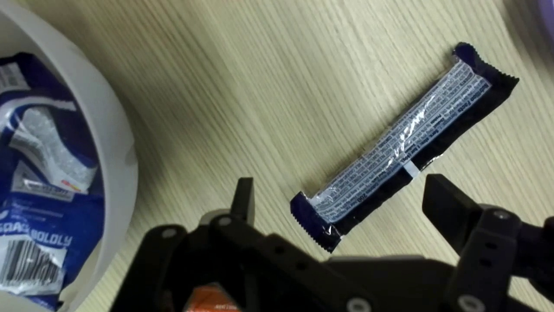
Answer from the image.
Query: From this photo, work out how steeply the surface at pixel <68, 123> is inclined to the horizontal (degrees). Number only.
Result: 67
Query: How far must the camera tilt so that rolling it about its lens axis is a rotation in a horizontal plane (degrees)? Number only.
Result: 13
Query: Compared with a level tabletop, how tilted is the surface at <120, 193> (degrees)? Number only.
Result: 76
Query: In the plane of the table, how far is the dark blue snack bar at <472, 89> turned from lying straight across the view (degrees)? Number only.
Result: 46
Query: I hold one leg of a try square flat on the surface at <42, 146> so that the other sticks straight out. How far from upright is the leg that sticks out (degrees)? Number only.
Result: 23
